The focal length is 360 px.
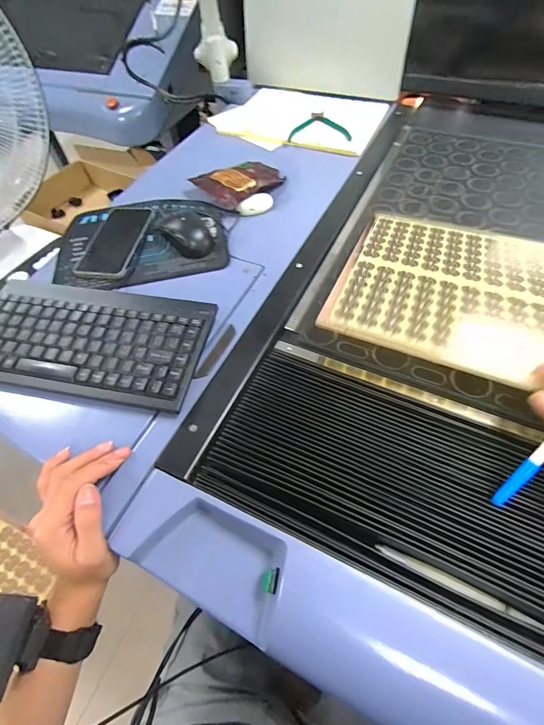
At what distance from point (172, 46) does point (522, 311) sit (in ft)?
4.758

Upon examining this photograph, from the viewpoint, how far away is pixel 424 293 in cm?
42.5

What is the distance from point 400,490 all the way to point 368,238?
0.341m

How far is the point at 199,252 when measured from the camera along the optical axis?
1.750ft

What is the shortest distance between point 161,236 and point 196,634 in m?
0.582

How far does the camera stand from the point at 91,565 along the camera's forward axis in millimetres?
307

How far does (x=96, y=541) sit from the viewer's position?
0.312 metres

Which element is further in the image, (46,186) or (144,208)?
(46,186)

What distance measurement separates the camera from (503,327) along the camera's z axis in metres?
0.390

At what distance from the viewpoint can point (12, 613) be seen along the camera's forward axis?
0.973 feet

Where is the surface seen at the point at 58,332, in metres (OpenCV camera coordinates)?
(-0.255, -0.036, 0.430)

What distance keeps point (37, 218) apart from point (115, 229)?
688mm

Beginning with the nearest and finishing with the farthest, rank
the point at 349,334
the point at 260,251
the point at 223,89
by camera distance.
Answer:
the point at 349,334
the point at 260,251
the point at 223,89

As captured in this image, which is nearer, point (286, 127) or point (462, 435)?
point (462, 435)

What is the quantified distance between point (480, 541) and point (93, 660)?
113.4cm

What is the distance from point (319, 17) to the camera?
76.6 centimetres

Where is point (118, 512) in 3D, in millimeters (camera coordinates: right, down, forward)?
(-141, 139, 331)

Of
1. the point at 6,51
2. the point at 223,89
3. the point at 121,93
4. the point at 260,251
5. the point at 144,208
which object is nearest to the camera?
the point at 260,251

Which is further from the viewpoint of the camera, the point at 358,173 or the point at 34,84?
the point at 34,84

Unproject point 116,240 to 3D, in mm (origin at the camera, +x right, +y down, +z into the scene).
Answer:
(-238, -187, 550)

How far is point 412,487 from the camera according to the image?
0.388 m

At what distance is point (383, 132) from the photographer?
2.398 ft

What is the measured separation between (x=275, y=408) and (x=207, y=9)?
90.0 cm
